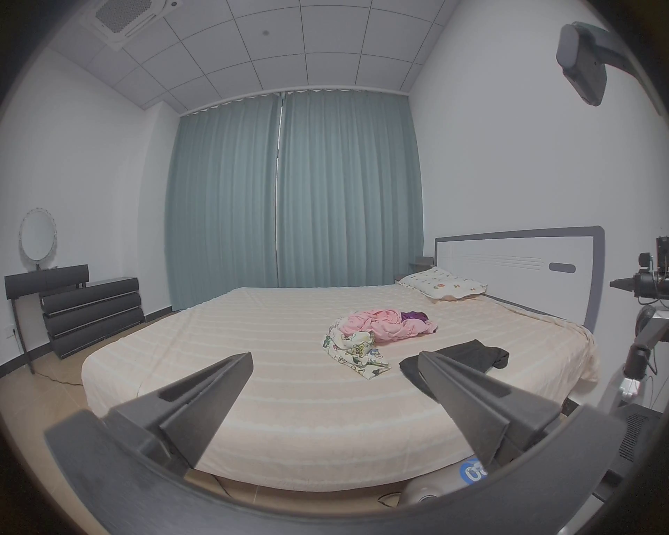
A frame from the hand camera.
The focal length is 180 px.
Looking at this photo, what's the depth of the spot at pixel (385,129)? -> Estimated at 1.84 m.
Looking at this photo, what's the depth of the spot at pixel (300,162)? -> Estimated at 1.86 m.
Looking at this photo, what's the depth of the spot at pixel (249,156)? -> Estimated at 1.82 m.
